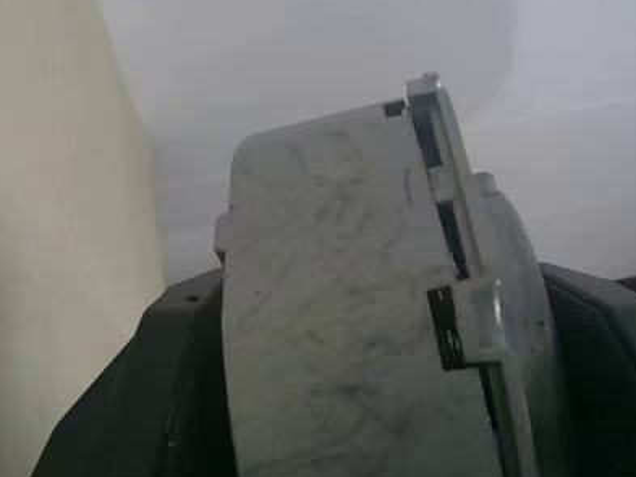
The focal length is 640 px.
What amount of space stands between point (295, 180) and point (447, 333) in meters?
0.031

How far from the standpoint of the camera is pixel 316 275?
7.7 centimetres

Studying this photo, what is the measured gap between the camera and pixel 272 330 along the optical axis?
74 millimetres

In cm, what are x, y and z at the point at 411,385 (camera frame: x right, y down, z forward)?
(1.0, 1.6, 6.8)

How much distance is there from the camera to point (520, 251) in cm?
8.4

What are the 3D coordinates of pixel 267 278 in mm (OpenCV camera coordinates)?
(-6, 5, 78)

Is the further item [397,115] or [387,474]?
[397,115]

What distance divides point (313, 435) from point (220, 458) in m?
0.013

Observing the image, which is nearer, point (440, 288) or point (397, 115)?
point (440, 288)

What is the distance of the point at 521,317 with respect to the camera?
3.10 inches

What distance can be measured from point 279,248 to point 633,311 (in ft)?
0.139

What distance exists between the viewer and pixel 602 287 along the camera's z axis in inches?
3.12

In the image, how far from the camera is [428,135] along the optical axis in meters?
0.088

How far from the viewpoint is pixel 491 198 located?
0.087 metres

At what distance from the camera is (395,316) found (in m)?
0.071

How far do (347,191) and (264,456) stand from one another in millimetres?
35

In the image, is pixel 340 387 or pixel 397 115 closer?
pixel 340 387

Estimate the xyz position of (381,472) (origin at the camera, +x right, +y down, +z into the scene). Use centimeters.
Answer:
(0.6, 2.4, 6.6)

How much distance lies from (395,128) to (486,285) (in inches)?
1.13

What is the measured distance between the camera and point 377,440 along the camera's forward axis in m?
0.067
